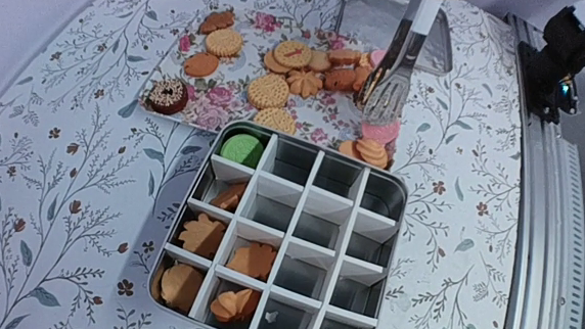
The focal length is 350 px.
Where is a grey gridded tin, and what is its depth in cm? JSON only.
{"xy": [326, 208], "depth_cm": 31.9}
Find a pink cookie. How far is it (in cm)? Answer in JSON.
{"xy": [385, 134], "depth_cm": 37.6}
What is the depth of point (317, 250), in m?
0.280
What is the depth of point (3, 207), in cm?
29.3
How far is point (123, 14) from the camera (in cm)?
43.0
